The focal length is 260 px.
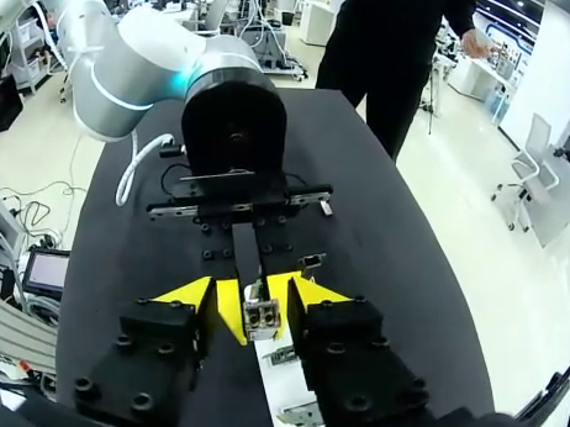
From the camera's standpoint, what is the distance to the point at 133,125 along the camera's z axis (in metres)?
0.273

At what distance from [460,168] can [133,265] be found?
2.555 metres

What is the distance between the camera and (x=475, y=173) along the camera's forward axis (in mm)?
2019

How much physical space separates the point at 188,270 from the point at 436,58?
9.866 feet

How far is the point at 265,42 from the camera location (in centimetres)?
211.0

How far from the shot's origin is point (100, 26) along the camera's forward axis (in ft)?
0.730

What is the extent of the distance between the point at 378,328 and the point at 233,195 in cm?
13.0

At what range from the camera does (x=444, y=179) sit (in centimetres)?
186.5

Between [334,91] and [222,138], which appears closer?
[222,138]

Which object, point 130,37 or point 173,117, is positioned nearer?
point 130,37

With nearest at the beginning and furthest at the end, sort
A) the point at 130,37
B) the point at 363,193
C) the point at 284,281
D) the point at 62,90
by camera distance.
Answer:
the point at 284,281
the point at 130,37
the point at 363,193
the point at 62,90

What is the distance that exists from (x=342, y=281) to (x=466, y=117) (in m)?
3.761

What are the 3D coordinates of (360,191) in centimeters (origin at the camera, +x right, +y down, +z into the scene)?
(15.3, -4.1, 50.9)

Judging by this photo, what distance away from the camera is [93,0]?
21.7 centimetres

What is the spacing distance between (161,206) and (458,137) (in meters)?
3.126

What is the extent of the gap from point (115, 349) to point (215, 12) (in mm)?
2570

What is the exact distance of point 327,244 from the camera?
0.425 metres

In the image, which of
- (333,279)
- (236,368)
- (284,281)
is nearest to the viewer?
(284,281)

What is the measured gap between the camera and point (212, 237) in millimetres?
169

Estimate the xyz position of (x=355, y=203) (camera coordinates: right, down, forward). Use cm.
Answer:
(13.6, -1.8, 48.8)

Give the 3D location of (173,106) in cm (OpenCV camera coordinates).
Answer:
(-29.4, -28.0, 60.5)

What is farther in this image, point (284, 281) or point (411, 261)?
point (411, 261)

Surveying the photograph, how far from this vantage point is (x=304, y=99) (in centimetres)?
70.2
